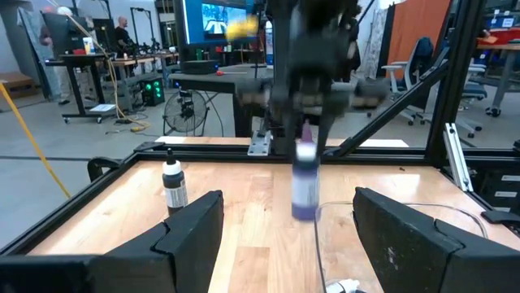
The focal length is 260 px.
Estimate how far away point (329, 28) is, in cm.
27.6
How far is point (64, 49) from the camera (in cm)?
359.2
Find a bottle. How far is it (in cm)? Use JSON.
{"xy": [305, 183], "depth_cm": 33.6}
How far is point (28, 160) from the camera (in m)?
2.70
